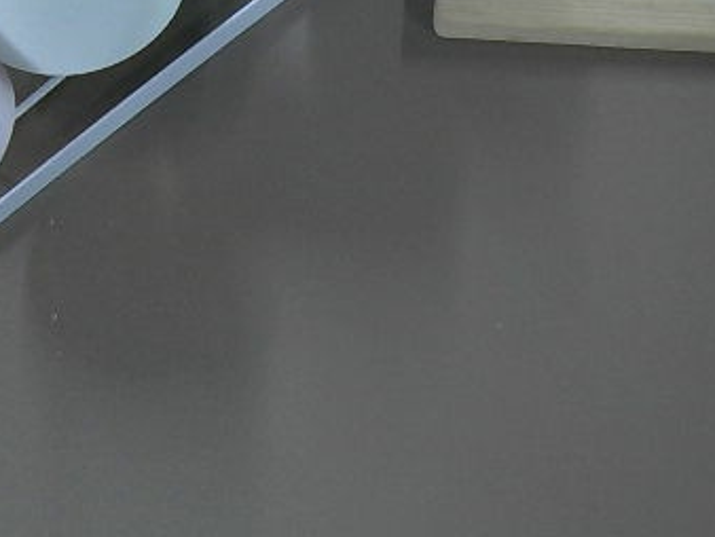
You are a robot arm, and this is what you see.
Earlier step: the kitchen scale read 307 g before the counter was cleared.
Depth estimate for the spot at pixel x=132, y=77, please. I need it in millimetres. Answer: 409
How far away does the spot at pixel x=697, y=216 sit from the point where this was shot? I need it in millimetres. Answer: 373
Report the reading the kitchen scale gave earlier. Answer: 307 g
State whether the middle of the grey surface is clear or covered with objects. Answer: The middle of the grey surface is clear.
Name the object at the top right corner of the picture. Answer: Light wooden board
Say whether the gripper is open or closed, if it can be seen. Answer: The gripper can't be seen in this photo, so its state can't be told.
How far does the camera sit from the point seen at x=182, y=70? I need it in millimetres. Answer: 405
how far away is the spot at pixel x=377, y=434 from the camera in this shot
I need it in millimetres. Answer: 380
